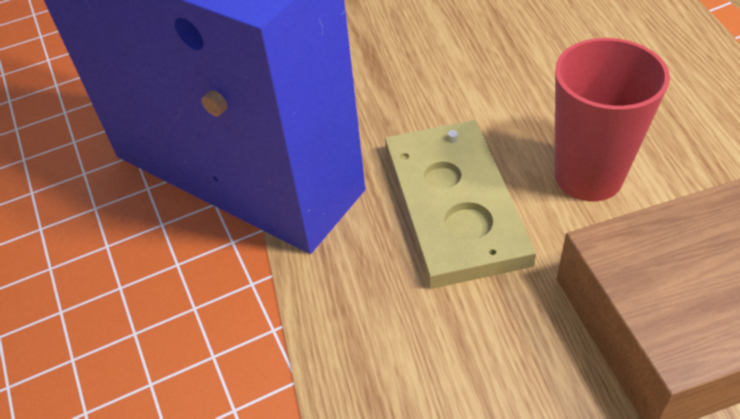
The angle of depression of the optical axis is 49°.
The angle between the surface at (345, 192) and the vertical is 0°.
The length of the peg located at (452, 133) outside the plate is 0.3 inches.
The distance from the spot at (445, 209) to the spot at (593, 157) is 4.2 inches.
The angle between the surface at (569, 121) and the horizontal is 84°.
